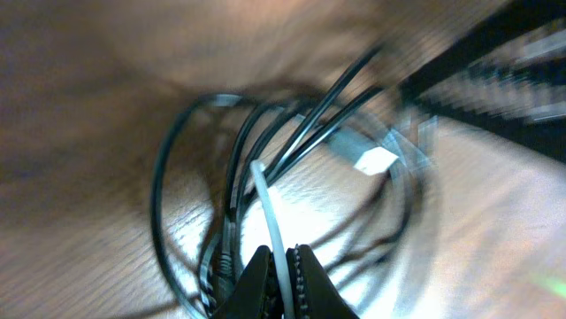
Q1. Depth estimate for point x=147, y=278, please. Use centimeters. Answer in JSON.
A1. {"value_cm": 13.2}

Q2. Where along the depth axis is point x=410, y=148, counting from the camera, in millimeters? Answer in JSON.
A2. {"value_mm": 174}

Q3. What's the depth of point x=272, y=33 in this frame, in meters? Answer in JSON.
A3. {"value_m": 0.140}

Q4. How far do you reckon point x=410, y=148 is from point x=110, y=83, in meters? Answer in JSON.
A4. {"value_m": 0.161}

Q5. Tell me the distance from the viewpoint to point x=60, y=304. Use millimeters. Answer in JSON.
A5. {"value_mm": 122}

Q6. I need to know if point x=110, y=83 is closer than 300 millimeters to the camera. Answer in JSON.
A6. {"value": true}

